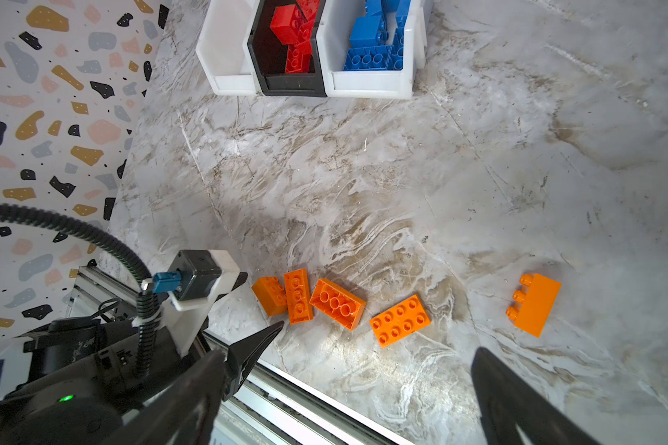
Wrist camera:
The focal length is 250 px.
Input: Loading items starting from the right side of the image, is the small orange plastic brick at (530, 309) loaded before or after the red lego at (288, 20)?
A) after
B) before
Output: B
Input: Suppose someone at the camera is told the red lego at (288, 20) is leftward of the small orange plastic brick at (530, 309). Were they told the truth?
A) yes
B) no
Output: A
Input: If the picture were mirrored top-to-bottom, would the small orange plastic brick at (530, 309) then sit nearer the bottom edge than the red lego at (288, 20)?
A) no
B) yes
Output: A
